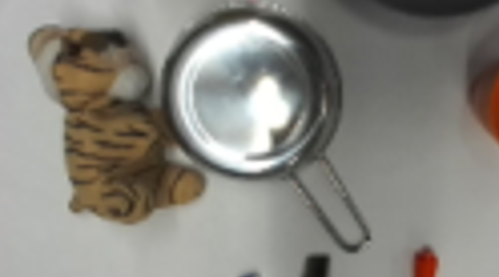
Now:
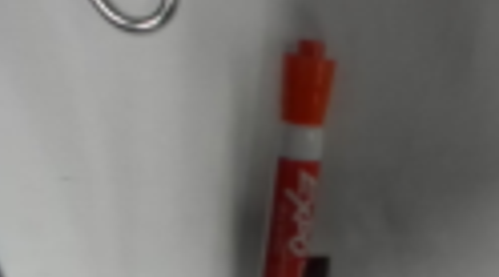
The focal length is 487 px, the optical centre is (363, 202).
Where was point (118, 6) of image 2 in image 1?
[342, 240]
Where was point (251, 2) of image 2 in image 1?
[395, 234]
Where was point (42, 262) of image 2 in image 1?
out of view
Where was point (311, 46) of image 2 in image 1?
[421, 250]
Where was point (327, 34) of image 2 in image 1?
[427, 243]
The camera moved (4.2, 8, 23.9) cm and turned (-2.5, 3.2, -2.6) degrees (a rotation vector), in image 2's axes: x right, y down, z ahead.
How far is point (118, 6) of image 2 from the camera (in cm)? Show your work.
Match in image 1: (342, 240)
Lens distortion: small
Without the rotation = (342, 240) rotated by (2.5, -3.2, 2.6) degrees = (314, 217)
Parallax in y = 217 - 6 = 211 px
Pixels from centre = 217 - 202 = 15 px
Depth = (focal length * move down - pixels from centre * move ahead) / parallax = (487 * 8 - 15 * 23.9) / 211 = (3896 - 358.5) / 211 = 3537.5 / 211 = 16.8 cm
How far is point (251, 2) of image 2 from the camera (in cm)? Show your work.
Match in image 1: (395, 234)
Lens distortion: small
Without the rotation = (395, 234) rotated by (2.5, -3.2, 2.6) degrees = (367, 213)
Parallax in y = 213 - 2 = 211 px
Pixels from centre = 213 - 202 = 11 px
Depth = (focal length * move down - pixels from centre * move ahead) / parallax = (487 * 8 - 11 * 23.9) / 211 = (3896 - 262.9) / 211 = 3633.1 / 211 = 17.2 cm
